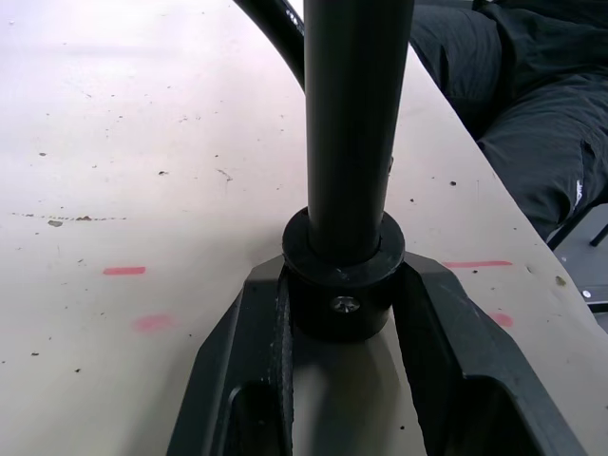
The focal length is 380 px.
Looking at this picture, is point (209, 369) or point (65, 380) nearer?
point (209, 369)

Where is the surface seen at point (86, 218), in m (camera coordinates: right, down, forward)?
(-0.069, -0.004, 0.119)

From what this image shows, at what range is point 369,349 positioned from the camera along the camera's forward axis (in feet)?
0.314

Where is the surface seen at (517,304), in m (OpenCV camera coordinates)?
(0.062, 0.022, 0.108)

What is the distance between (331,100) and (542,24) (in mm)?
820

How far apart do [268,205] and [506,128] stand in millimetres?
561

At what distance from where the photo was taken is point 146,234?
4.58 inches

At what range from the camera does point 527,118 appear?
0.564 m

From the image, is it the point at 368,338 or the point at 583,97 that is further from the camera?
the point at 583,97

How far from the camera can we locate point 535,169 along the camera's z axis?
0.495 metres

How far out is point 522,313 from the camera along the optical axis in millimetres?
106

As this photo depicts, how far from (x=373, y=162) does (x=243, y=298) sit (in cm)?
3.5

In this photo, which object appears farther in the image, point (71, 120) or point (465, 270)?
point (71, 120)

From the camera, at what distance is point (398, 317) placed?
0.086 m

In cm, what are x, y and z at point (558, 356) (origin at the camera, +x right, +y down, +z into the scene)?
(6.7, 3.3, 9.8)

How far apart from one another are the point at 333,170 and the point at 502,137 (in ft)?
1.883

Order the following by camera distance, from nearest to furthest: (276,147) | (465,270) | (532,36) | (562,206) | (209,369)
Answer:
(209,369) < (465,270) < (276,147) < (562,206) < (532,36)

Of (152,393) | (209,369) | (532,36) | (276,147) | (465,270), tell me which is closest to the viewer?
(209,369)

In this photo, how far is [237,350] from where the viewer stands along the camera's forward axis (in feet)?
0.207

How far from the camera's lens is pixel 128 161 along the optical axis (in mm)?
138

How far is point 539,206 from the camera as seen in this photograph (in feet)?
1.582

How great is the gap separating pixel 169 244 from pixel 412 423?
0.082m

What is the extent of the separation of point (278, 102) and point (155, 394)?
0.131 m
